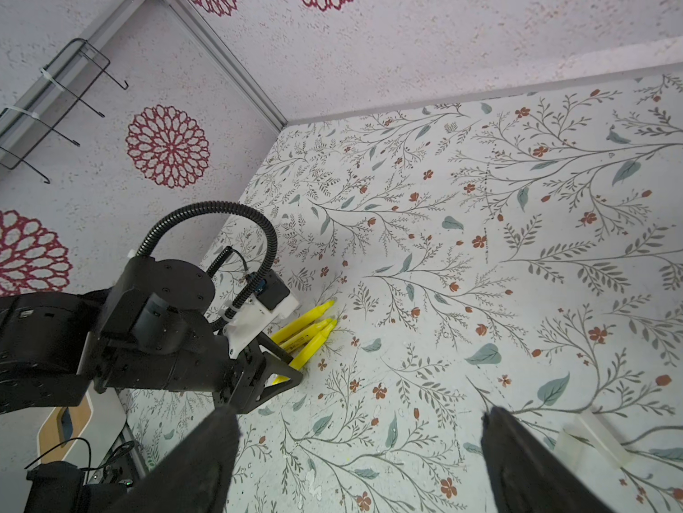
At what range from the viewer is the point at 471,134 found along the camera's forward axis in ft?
1.446

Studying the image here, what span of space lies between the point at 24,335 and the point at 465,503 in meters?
0.367

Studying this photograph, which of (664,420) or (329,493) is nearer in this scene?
(664,420)

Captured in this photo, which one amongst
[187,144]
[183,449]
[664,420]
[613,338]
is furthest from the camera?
[187,144]

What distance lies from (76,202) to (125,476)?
0.485 meters

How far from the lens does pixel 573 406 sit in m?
0.243

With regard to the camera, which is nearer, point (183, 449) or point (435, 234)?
point (183, 449)

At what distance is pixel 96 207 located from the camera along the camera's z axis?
0.665 m

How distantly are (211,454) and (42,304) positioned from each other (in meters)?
0.265

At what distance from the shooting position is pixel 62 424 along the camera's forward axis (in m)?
0.603

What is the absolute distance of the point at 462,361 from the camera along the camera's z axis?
30.9 centimetres

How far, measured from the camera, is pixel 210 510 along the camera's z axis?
0.084m

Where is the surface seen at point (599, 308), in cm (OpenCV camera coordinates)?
(23.6, 4.4, 26.0)

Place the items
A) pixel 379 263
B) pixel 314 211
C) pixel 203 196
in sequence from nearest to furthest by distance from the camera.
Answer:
pixel 379 263
pixel 314 211
pixel 203 196

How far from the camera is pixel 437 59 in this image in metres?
0.497

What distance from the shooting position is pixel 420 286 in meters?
0.376

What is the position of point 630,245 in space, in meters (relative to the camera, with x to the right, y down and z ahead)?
(0.273, -0.010, 0.266)

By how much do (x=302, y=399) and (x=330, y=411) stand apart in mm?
49

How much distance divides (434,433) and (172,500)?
0.933 ft

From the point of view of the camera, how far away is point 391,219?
1.499 feet

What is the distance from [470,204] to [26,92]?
2.473 ft

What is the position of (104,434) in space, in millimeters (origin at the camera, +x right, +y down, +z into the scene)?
(-423, 298, 577)
